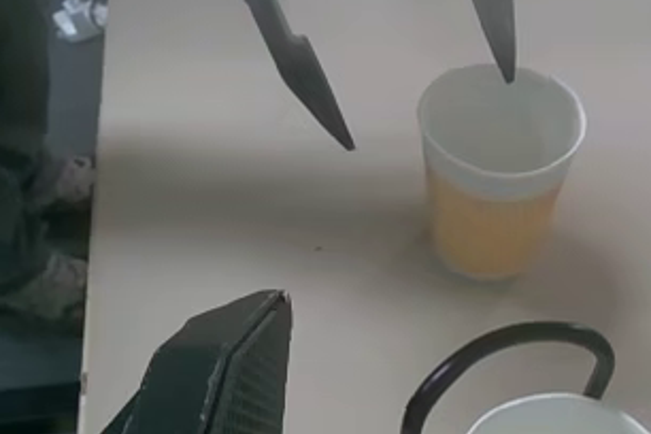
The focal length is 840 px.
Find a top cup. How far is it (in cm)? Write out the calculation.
Pixel: (501, 141)
Edges: (428, 173), (566, 173)
Size in pixels = 566 − 428 = 138 px
Physical size ≈ 5.9 cm
Depth = focal length × physical size ÷ size in pixels = 840 × 5.9 ÷ 138 = 35.9 cm
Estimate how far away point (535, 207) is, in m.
0.37
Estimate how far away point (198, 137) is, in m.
0.46
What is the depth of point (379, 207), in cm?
43.3
